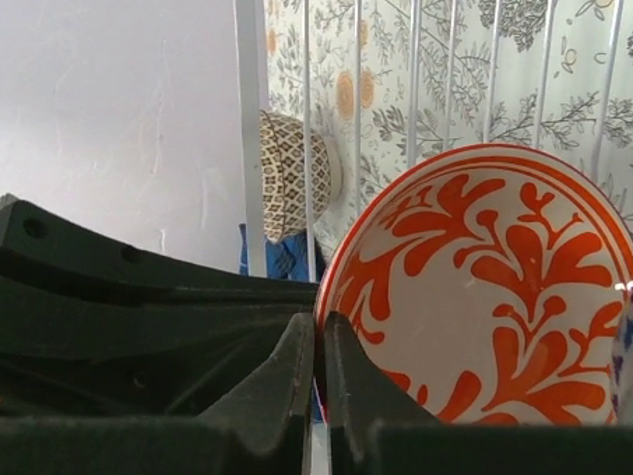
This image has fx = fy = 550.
shallower of the spot at pixel (432, 376) and the spot at pixel (351, 49): the spot at pixel (432, 376)
d(the spot at pixel (432, 376), the spot at pixel (246, 52)): 7.0in
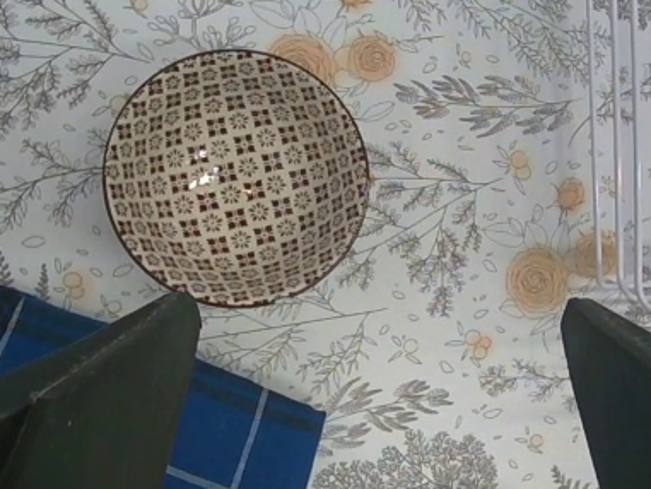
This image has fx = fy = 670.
shallower of the spot at pixel (604, 339) and the spot at pixel (252, 11): the spot at pixel (604, 339)
d(the spot at pixel (619, 217), the spot at pixel (224, 77)): 9.7in
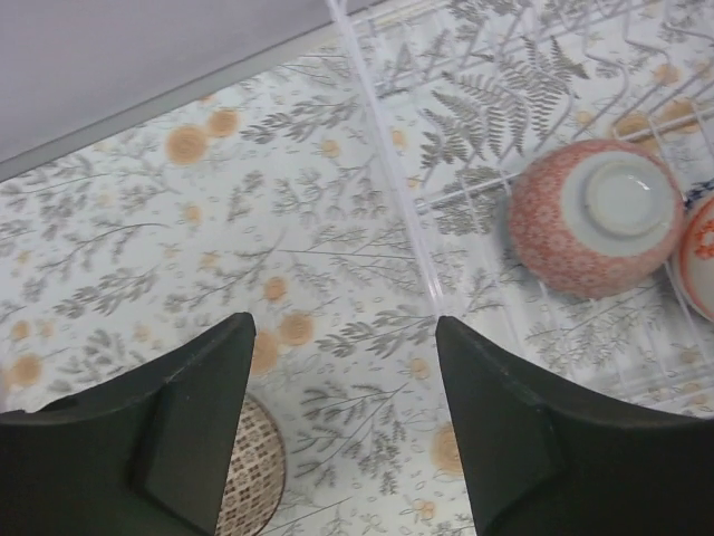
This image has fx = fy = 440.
d(the spot at pixel (590, 135), the spot at pixel (363, 285)): 8.8in
